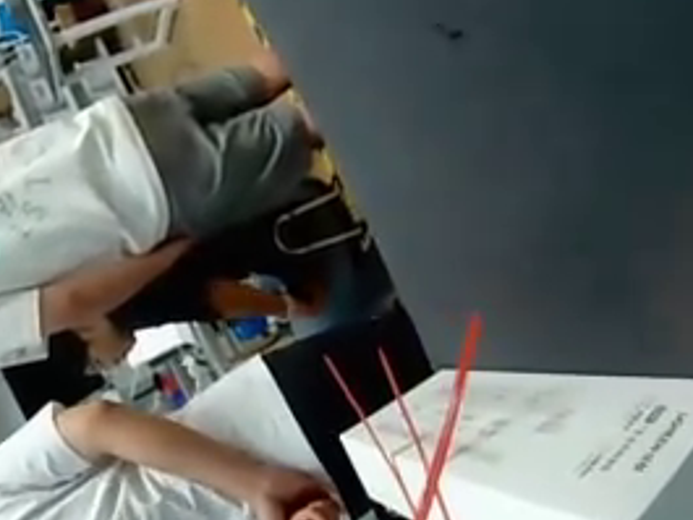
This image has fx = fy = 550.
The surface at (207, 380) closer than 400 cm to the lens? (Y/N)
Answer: Y
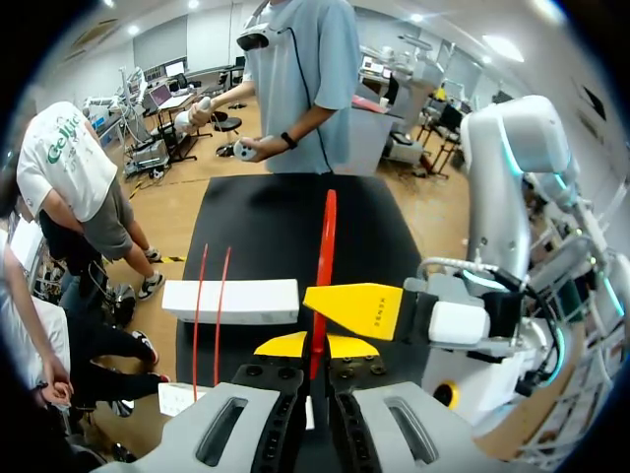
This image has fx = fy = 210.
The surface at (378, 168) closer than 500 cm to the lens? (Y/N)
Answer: Y
